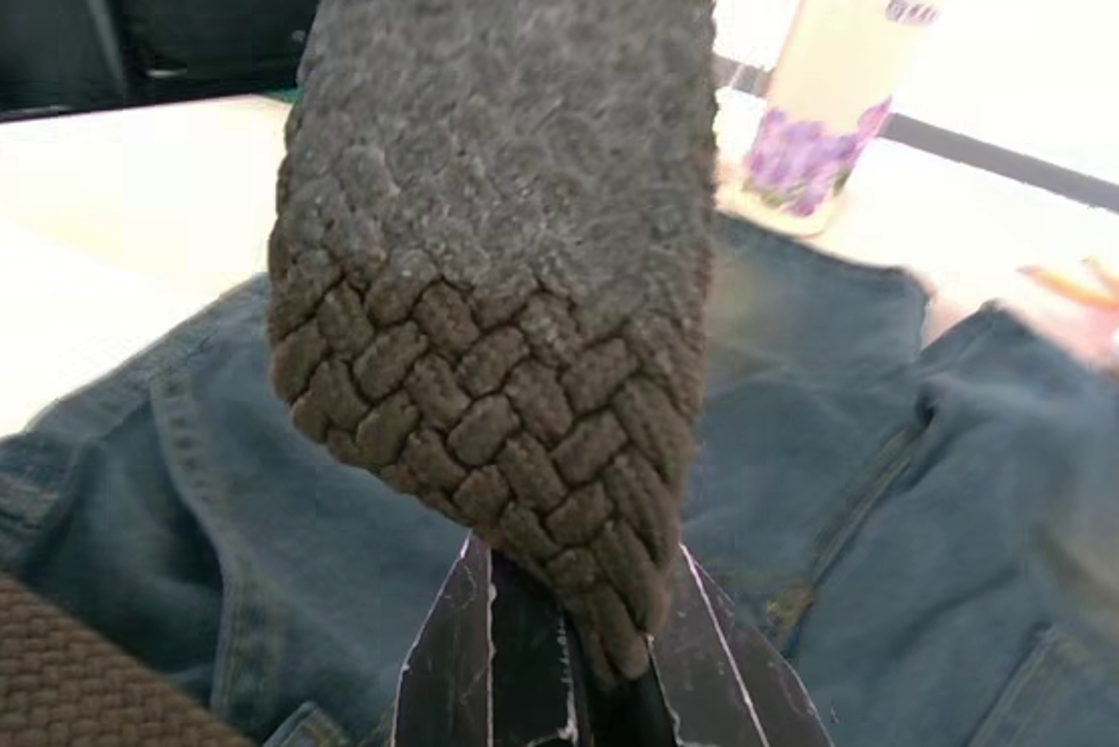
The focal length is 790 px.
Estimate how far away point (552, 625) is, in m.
0.07
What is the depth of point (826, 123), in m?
0.42
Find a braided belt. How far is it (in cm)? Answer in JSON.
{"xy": [492, 252], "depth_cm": 6.7}
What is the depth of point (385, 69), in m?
0.07
